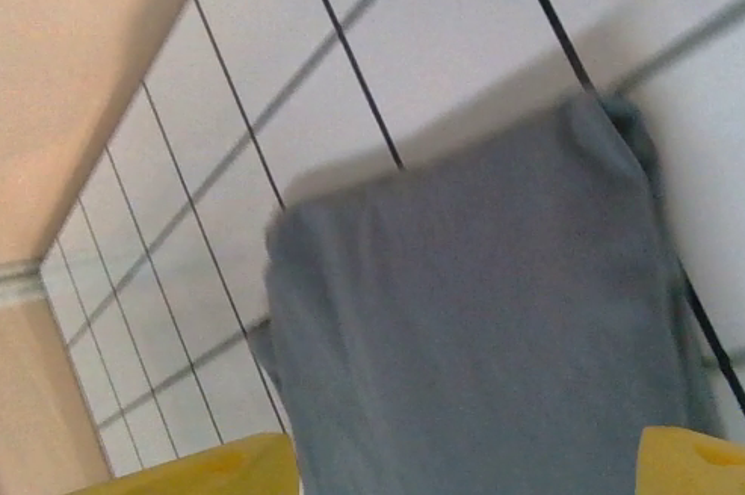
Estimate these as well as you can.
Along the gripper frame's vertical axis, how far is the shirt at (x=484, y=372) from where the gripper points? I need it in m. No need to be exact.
0.08 down

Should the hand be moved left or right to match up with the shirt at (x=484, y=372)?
right

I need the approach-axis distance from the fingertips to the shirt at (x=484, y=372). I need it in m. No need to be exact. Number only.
0.13

